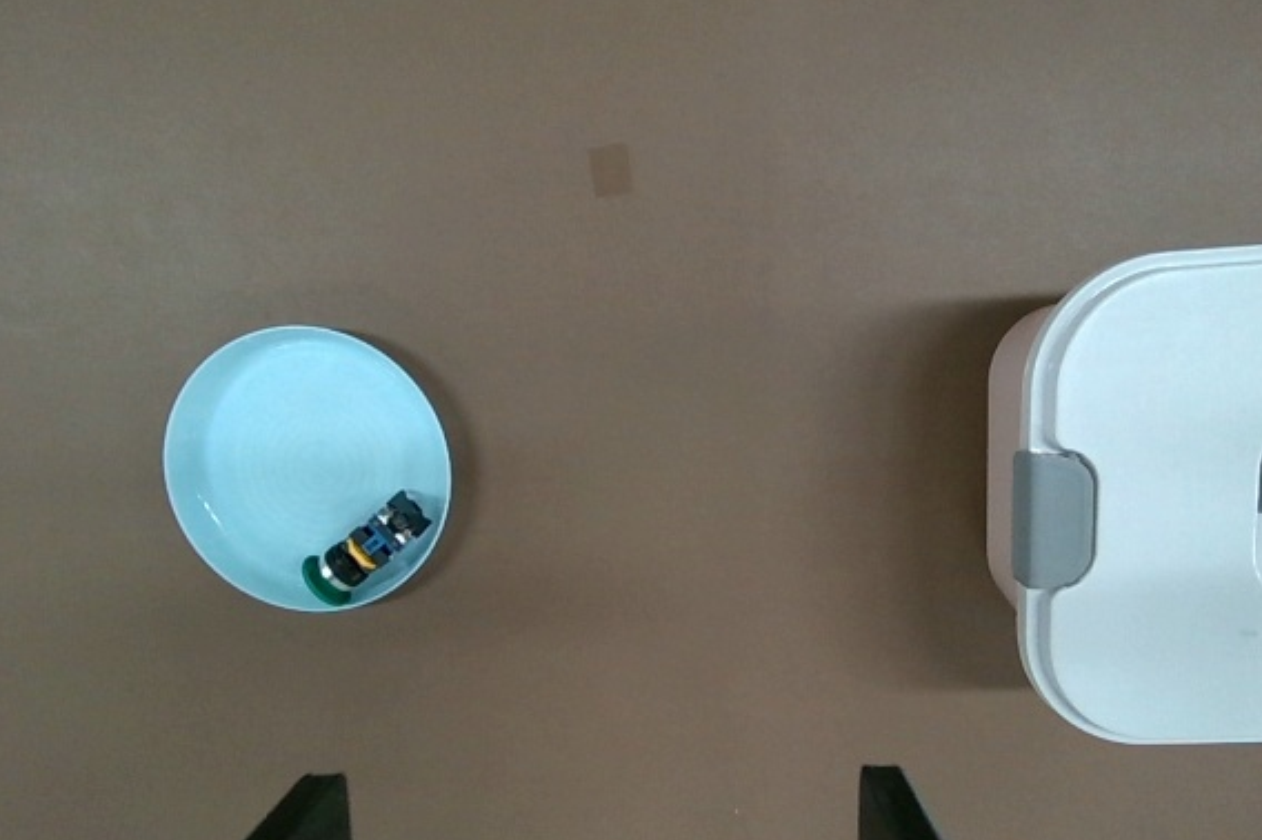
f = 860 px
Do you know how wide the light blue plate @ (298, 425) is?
182 mm
